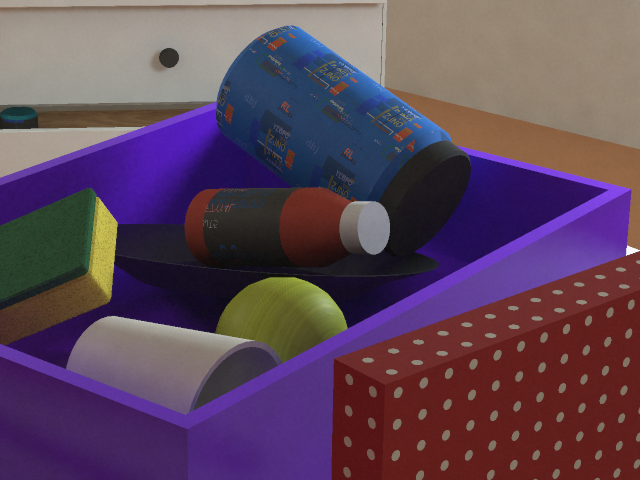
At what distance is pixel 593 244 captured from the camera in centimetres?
109.5

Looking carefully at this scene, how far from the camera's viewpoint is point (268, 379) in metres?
0.869

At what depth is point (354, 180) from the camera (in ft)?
3.611

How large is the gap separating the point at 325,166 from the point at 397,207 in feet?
0.173

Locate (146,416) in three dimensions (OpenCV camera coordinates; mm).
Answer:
(-77, 79, 836)

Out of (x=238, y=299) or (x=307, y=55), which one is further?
(x=307, y=55)

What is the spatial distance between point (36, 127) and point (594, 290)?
7.052 ft

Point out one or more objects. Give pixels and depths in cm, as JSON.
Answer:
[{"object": "jar", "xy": [341, 134], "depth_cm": 110.7}]

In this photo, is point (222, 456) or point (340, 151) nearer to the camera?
point (222, 456)

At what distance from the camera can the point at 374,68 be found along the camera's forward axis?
8.694 ft

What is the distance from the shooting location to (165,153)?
1220 millimetres

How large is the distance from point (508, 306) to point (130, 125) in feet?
7.281

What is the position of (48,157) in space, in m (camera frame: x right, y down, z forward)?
(-0.368, -0.112, 2.549)

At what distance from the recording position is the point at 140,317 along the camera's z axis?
110.9 cm

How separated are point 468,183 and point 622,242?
10.9 centimetres

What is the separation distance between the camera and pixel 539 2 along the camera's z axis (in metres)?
3.950

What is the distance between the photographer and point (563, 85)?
3970 mm

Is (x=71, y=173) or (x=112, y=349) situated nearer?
(x=112, y=349)
